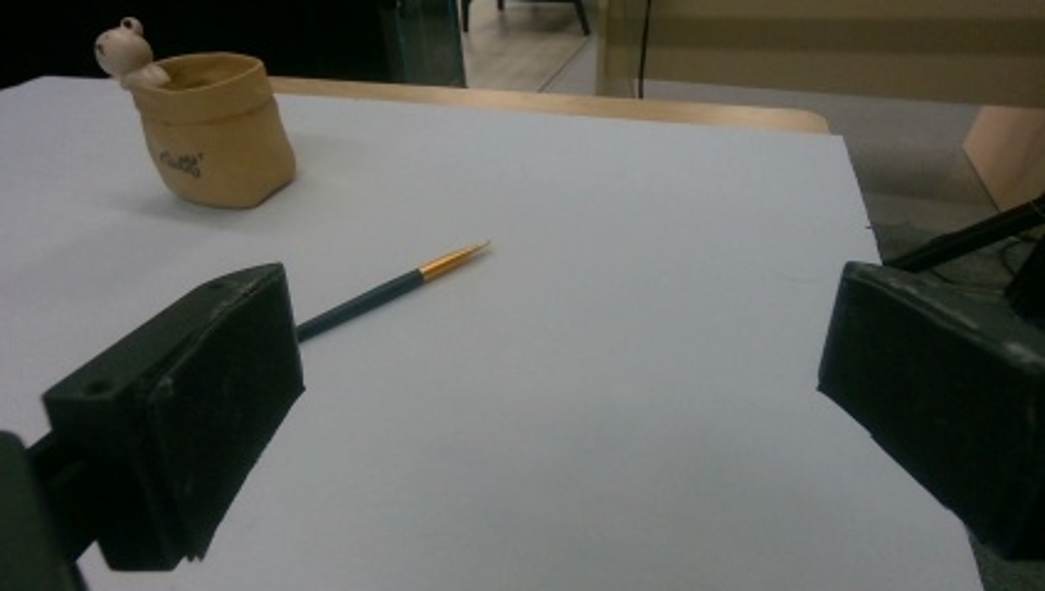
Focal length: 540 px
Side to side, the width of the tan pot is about 7.9 centimetres.
